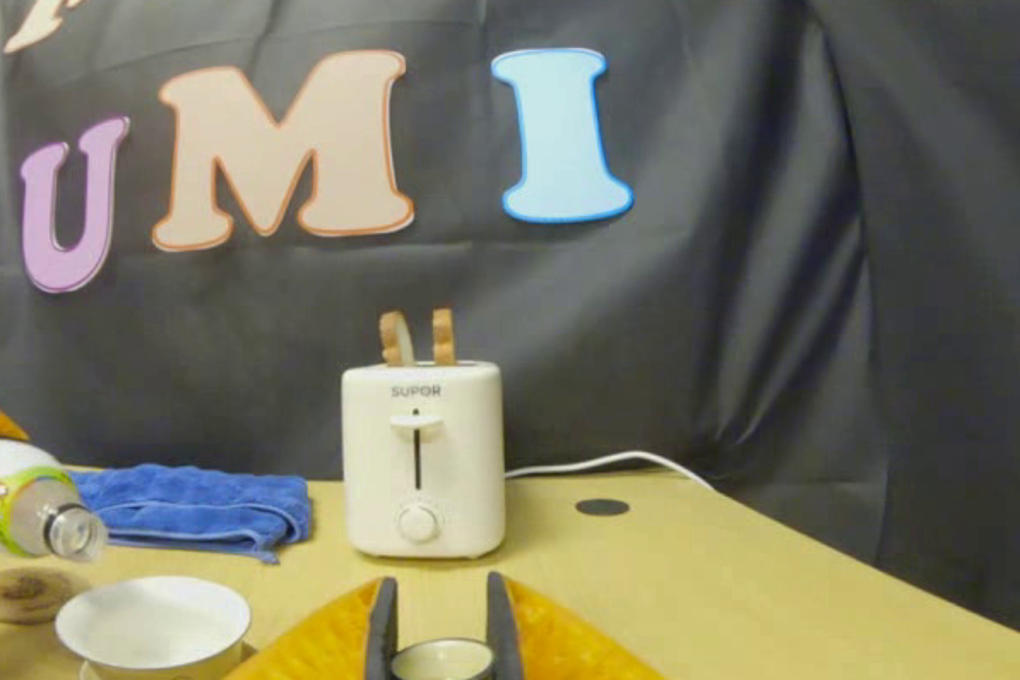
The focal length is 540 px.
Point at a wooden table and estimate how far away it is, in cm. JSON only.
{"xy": [805, 641], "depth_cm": 23.3}
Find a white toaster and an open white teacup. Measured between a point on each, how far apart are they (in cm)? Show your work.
White toaster: at (421, 458), depth ~ 42.6 cm
Open white teacup: at (156, 624), depth ~ 20.1 cm
Offset in the image plane ~ 12.7 cm
Depth offset = 42.6 - 20.1 = 22.5 cm
Total distance = sqrt(offset in the image plane**2 + depth offset**2) = sqrt(12.7**2 + 22.5**2) = 25.8 cm
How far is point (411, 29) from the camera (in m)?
0.716
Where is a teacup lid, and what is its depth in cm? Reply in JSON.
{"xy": [444, 670], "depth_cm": 11.0}
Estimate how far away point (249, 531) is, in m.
0.439
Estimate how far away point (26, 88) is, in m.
0.750
